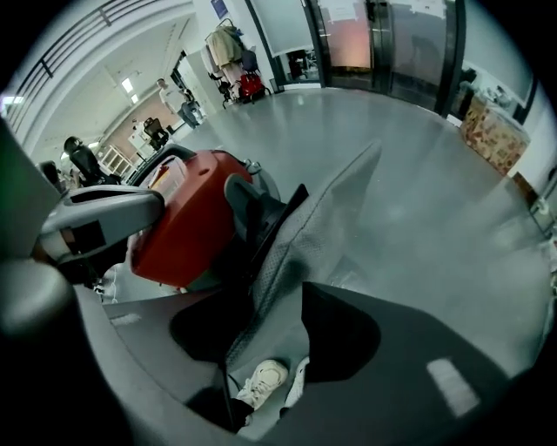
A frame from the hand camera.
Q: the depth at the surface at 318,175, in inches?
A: Around 24.8in
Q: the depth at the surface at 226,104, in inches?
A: Around 84.5in
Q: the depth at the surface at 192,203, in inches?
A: Around 3.7in
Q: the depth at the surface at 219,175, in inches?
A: Around 4.2in
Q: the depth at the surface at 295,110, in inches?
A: Around 44.2in
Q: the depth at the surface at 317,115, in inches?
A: Around 37.5in
